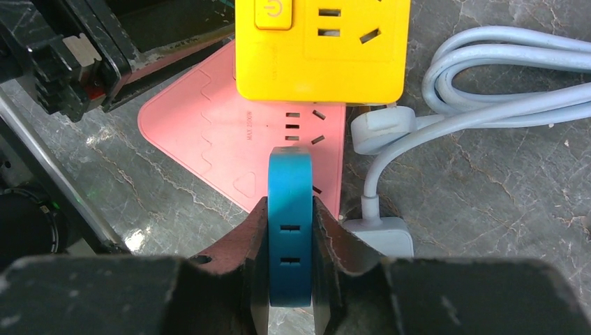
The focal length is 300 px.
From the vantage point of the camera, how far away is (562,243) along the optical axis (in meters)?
0.179

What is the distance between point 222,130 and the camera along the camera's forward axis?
0.167 m

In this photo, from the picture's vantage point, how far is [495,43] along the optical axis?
0.161 m

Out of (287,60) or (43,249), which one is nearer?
(287,60)

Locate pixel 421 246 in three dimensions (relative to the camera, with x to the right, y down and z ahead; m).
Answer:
(0.082, 0.052, 0.197)

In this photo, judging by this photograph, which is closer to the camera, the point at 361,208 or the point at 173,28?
the point at 173,28

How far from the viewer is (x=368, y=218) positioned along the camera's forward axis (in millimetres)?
182

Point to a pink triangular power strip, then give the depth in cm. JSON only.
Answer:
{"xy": [216, 139], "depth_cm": 16.8}

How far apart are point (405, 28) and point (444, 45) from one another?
0.273 feet

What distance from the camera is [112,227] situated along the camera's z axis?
0.247 metres

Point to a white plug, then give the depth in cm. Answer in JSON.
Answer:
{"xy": [377, 125], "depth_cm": 15.7}

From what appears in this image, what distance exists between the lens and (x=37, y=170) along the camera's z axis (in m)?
0.246

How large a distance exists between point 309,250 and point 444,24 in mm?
149

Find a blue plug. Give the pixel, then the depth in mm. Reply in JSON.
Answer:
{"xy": [290, 237], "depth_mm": 115}

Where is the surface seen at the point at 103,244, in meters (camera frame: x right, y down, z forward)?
(-0.160, 0.064, 0.248)

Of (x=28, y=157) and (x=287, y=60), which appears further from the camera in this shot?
(x=28, y=157)

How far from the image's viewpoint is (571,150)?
16.9 cm

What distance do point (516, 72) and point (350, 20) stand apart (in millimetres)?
127

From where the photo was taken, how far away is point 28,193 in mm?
238

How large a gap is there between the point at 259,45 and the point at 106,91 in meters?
0.065

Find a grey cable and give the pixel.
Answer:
(488, 52)

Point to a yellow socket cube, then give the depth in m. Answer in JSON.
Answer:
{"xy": [321, 49], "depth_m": 0.101}
